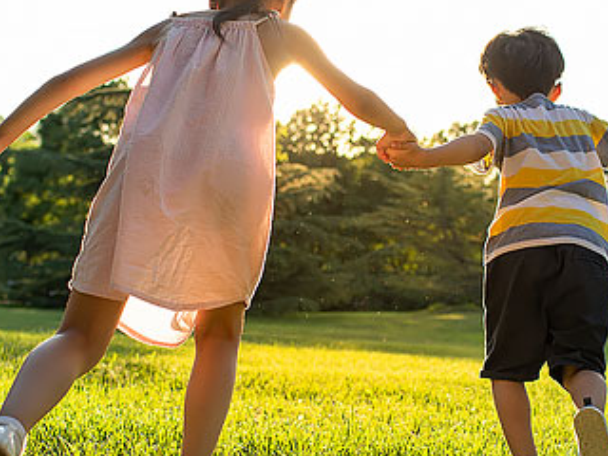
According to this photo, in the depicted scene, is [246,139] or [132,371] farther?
[132,371]

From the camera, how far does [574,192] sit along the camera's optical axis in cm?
340

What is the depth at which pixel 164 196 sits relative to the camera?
8.48ft

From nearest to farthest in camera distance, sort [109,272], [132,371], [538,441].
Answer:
[109,272] < [538,441] < [132,371]

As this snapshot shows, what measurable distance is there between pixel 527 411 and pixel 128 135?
1.87 meters

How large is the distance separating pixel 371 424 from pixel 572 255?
5.37 feet

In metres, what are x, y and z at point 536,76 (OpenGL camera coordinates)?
(0.98, 0.63, -3.66)

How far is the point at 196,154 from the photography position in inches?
103

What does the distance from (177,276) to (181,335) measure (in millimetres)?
408

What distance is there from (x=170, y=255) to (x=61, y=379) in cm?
46

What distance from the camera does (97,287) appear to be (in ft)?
8.51

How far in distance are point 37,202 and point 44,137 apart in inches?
209

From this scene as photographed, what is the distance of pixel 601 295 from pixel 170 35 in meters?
1.84

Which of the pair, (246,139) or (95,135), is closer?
(246,139)

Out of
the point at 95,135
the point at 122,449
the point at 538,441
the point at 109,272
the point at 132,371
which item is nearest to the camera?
the point at 109,272

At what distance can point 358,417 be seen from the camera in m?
4.77

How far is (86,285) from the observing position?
2.61 metres

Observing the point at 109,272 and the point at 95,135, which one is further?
the point at 95,135

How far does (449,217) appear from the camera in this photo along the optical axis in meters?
33.0

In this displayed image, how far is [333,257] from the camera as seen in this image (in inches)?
1190

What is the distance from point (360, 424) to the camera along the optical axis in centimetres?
443

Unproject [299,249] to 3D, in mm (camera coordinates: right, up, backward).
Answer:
(-136, -709, -28220)

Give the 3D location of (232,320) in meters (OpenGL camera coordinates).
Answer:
(-0.22, -0.29, -2.72)
